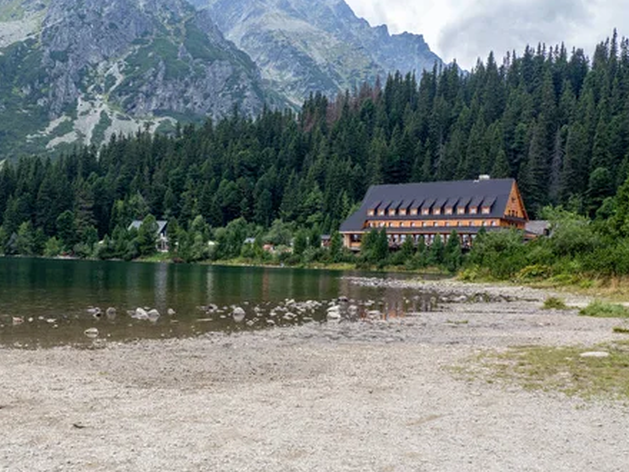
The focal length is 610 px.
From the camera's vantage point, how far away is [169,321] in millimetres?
28915

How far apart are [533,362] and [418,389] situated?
4.76 metres

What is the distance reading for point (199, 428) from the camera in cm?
1050

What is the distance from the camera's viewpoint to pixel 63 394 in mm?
13260

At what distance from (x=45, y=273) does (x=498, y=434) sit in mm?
66124

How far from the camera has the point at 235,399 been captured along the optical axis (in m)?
12.8

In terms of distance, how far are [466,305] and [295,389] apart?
2642cm

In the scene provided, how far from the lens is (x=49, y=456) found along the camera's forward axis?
29.0 feet

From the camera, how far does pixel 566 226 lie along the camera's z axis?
5908 cm

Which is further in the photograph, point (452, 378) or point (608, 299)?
point (608, 299)

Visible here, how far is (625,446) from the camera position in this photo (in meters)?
9.45

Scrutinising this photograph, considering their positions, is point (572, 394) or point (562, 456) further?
point (572, 394)

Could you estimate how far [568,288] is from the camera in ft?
160

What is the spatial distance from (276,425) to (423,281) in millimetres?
58107

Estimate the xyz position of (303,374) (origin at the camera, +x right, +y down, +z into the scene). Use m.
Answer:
(-0.29, 3.60, 16.02)

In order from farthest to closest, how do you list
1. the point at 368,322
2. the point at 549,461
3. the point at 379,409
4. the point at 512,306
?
the point at 512,306 → the point at 368,322 → the point at 379,409 → the point at 549,461

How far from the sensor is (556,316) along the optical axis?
30.0m

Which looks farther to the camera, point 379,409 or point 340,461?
point 379,409

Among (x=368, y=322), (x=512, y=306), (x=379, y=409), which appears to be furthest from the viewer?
(x=512, y=306)

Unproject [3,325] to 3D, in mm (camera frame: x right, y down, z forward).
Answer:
(-13354, 3839, 25965)

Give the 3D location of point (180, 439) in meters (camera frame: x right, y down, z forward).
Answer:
(-2.14, 3.27, 9.77)

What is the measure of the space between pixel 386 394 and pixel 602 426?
14.3ft

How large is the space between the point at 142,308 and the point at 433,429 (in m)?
25.7
